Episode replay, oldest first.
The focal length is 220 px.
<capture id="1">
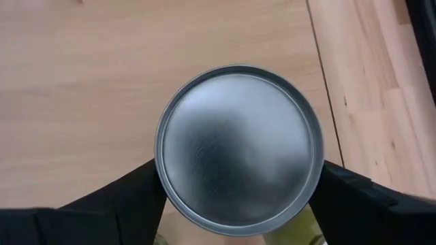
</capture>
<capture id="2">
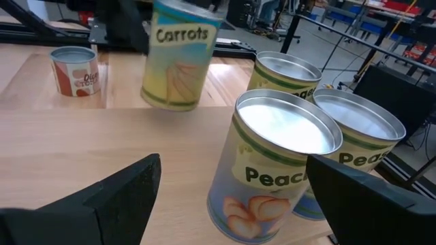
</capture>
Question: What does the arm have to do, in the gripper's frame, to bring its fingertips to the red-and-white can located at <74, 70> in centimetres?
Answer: 22.0 to the left; 1.6 up; 23.1 forward

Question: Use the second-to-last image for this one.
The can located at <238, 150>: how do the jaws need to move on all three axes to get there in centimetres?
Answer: 0.2 to the left; 1.2 up; 1.2 back

